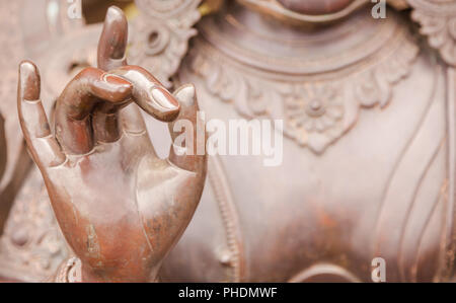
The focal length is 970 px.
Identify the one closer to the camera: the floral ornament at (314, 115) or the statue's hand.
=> statue's hand
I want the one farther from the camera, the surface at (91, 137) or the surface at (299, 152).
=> surface at (299, 152)
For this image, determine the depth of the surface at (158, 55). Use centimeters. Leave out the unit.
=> 127
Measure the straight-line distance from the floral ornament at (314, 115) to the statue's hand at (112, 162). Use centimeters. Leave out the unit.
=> 34
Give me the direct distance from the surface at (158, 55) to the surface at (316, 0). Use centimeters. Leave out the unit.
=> 22
